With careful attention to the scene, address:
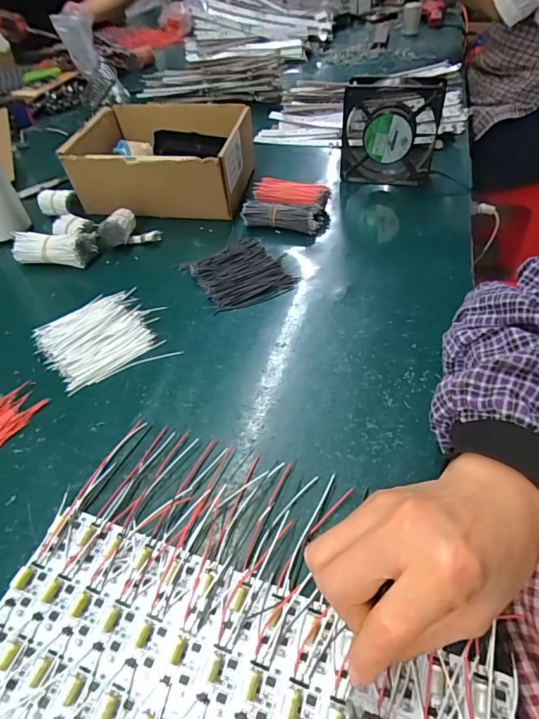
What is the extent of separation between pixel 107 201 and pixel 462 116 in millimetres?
540

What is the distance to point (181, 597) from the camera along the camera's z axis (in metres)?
0.254

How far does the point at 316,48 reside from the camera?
1174mm

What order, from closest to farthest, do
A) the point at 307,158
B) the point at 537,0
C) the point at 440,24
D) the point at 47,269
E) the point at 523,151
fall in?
the point at 47,269 → the point at 307,158 → the point at 537,0 → the point at 523,151 → the point at 440,24

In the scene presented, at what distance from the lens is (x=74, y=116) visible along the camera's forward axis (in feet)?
3.021

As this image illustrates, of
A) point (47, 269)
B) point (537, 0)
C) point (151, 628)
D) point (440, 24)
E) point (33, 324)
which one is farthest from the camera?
point (440, 24)

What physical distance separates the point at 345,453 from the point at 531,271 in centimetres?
20.1

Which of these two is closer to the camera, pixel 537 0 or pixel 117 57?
pixel 537 0

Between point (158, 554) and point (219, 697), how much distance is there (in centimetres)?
8.6

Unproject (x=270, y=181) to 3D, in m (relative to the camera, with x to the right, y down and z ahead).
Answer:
(0.001, -0.236, 0.556)

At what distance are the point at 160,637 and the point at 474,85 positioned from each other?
3.920 ft

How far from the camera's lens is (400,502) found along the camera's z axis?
0.209 m

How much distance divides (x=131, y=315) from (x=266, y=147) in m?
0.436

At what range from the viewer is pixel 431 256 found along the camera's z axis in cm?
47.2

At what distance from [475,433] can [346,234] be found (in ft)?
1.099

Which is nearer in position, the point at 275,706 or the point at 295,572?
the point at 275,706

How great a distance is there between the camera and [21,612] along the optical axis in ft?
0.840

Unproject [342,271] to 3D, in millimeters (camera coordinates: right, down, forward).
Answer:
(80, -96, 459)

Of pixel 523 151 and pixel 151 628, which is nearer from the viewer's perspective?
pixel 151 628

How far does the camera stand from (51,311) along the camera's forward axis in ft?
1.506

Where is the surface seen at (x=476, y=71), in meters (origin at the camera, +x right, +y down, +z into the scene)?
(0.476, -0.660, 0.958)

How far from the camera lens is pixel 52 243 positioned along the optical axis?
504 millimetres

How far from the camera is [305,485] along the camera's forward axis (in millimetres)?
298
